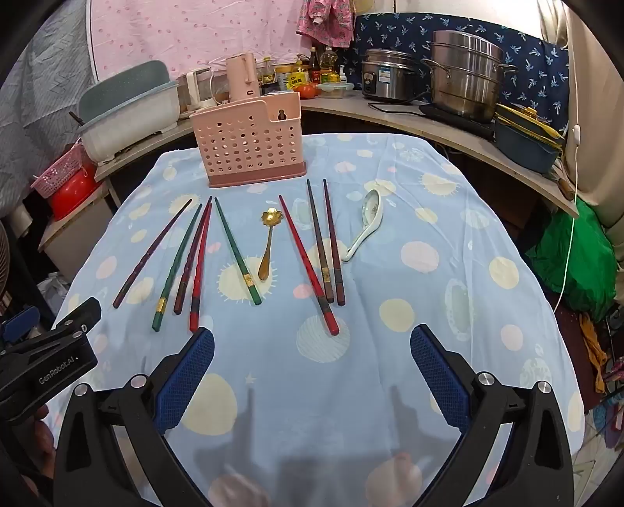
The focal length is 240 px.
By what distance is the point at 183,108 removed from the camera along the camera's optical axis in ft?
2.738

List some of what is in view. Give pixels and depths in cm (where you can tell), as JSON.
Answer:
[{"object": "curved counter", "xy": [409, 117], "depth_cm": 67.2}, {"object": "green bag", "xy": [577, 257]}, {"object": "pink perforated utensil holder", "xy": [253, 144], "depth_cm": 35.7}, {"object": "blue dotted tablecloth", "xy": [429, 312], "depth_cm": 20.6}, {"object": "white ceramic spoon", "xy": [368, 223], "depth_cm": 30.1}, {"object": "gold spoon", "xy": [268, 245], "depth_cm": 28.9}]

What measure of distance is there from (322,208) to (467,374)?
294mm

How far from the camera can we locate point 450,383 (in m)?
0.070

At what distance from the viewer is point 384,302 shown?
0.722ft

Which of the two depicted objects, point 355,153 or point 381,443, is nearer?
point 381,443

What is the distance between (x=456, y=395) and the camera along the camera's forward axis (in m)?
0.065

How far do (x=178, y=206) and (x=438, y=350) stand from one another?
1.424 ft

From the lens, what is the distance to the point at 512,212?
555 mm

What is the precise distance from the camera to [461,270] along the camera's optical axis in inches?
9.28

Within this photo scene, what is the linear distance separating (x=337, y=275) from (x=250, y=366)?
4.81 inches

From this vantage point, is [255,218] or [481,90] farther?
[481,90]

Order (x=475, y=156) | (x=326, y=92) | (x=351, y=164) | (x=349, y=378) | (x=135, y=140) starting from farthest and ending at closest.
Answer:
(x=326, y=92) > (x=135, y=140) > (x=475, y=156) > (x=351, y=164) > (x=349, y=378)

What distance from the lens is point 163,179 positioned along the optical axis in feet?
1.526

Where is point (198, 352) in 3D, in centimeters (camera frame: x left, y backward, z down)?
(5.0, -9.1, 3.9)

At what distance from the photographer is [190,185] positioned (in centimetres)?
43.0

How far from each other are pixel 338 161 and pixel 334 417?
423 millimetres

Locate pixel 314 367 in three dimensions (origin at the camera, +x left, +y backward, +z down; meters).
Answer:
(-0.001, -0.180, 0.084)
